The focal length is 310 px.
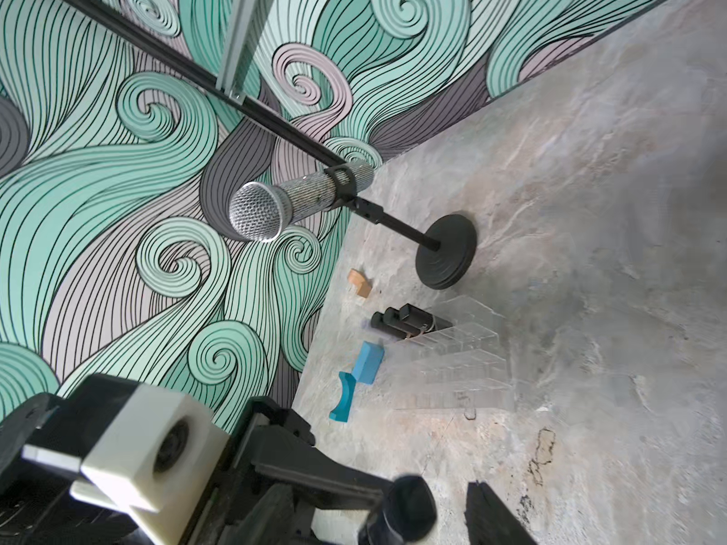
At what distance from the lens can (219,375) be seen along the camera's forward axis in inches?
26.73

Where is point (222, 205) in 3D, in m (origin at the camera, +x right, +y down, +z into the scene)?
(-0.312, -0.140, 0.692)

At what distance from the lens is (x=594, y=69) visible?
12.29 inches

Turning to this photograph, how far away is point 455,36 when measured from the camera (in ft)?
1.459

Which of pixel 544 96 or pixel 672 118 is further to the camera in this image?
pixel 544 96

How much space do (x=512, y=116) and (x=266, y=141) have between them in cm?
56.5

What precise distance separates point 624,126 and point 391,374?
0.387 metres

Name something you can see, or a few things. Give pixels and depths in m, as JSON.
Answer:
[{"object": "wooden block", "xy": [360, 282], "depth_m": 0.607}, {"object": "blue block", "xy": [366, 363], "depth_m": 0.494}, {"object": "microphone", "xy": [280, 207], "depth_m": 0.273}, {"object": "organizer", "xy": [459, 358], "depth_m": 0.368}]

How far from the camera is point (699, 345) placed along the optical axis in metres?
0.206

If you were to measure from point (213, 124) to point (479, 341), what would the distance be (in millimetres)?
690

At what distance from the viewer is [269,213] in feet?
0.890

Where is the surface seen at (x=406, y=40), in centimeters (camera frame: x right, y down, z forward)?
(6.9, -34.4, 48.0)

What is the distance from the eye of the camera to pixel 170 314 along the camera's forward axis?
634 millimetres

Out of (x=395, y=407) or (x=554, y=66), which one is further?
(x=395, y=407)

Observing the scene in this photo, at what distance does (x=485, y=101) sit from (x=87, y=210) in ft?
2.318

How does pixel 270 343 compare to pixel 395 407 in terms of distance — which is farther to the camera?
pixel 270 343

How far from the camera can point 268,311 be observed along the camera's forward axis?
735 mm

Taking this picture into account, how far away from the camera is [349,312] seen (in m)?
0.637
